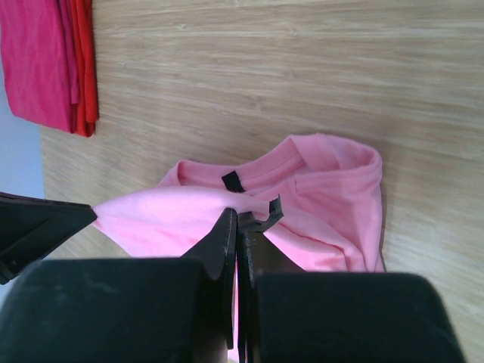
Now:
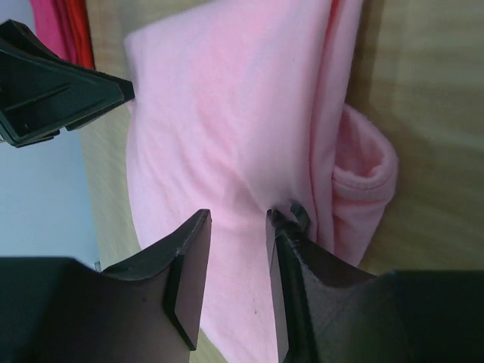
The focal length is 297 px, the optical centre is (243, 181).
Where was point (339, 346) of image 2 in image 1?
on the gripper
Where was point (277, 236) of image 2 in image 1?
on the gripper
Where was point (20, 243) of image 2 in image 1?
out of view
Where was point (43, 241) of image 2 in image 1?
out of view
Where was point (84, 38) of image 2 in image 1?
[89, 59]
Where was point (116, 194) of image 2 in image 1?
hidden
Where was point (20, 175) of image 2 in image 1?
out of view
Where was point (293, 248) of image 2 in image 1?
on the gripper
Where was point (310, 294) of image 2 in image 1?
on the gripper
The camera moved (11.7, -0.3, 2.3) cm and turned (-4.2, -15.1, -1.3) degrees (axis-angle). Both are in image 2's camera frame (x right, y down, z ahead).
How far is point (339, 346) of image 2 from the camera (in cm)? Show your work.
In image 1: it moves with the camera, so can't triangulate
Depth by eye ≈ 5.3 cm
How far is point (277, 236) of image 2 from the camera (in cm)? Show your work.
In image 1: it moves with the camera, so can't triangulate
Depth by eye ≈ 11.5 cm
